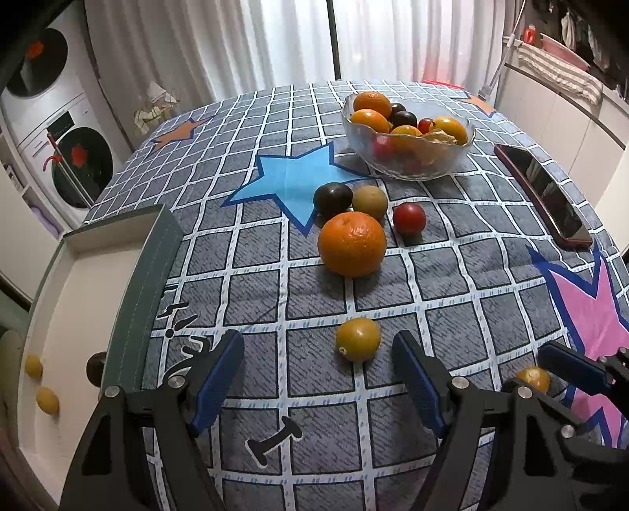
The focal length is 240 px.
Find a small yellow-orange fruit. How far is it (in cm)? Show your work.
Pixel: (358, 339)
Edge pixels: (335, 340), (381, 340)
Span in pixels = 381 - 335 = 46 px
Real span ~ 2.2 cm
Depth = focal length * real span / span in pixels = 240 * 2.2 / 46 = 11.5 cm
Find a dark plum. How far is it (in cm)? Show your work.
Pixel: (332, 197)
Edge pixels: (315, 207), (351, 189)
Span in pixels = sqrt((351 - 315)**2 + (207 - 189)**2) = 40 px
Real span ~ 2.8 cm
Depth = focal length * real span / span in pixels = 240 * 2.8 / 40 = 16.8 cm
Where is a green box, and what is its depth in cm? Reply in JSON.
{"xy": [146, 275], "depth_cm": 13.5}
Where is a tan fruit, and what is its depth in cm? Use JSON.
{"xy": [370, 201], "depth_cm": 15.5}
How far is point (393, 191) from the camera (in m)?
0.183
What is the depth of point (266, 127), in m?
0.289
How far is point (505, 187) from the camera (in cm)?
18.2
